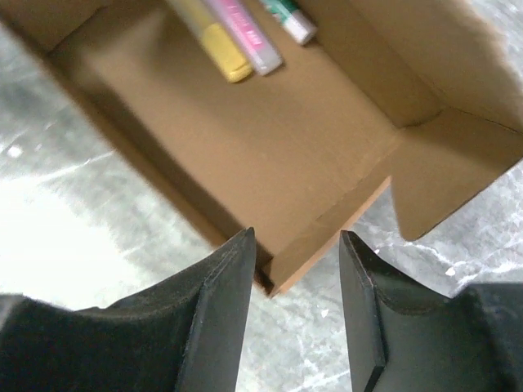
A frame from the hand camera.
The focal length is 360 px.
- To tap the purple highlighter near x=243, y=28 on the edge nearest to the gripper, which edge should the gripper aim for, left or right as seen by the camera?
a. left
b. right
- b
- If a scanner swept across the photo starting from its left edge, which would it reach first, the green-and-white glue stick near x=296, y=24 or the yellow highlighter near x=212, y=36?
a. the yellow highlighter
b. the green-and-white glue stick
- a
- If the green-and-white glue stick near x=296, y=24 shifted slightly right in the frame, would the horizontal distance between the green-and-white glue stick near x=296, y=24 and the yellow highlighter near x=212, y=36 shrink?
a. yes
b. no
- b
